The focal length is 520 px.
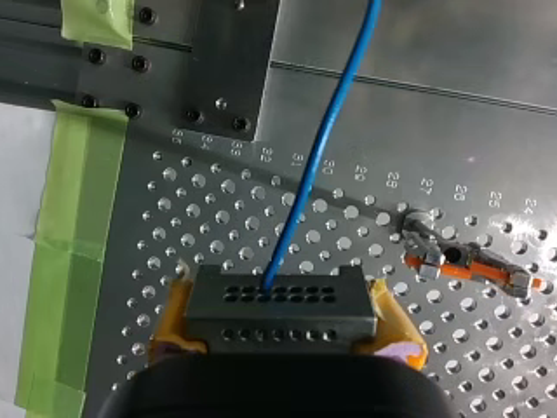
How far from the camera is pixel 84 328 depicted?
1.171 ft

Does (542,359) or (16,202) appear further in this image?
(16,202)

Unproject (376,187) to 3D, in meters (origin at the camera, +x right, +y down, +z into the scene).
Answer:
(0.061, -0.013, 0.323)

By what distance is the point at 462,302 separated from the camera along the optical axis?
0.322m

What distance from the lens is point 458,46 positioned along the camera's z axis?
312mm

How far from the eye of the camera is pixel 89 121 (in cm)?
34.7

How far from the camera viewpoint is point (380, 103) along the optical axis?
1.051 ft

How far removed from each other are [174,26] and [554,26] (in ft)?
0.736

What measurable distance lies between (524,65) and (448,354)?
17.7 centimetres

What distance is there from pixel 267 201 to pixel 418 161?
3.78 inches

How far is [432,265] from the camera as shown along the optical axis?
16.0cm

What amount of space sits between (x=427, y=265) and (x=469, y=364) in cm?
19.3

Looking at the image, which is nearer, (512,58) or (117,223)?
(512,58)

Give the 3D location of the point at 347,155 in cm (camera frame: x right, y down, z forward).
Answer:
(4.2, -3.3, 32.5)

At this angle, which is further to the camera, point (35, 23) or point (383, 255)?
point (35, 23)

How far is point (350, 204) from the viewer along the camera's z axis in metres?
0.327

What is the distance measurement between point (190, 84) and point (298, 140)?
3.02 inches

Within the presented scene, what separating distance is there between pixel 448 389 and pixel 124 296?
21.7cm

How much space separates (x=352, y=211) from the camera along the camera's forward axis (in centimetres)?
32.5

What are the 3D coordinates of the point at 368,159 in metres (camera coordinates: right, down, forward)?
(0.055, -0.030, 0.323)

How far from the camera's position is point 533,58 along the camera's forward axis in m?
0.306
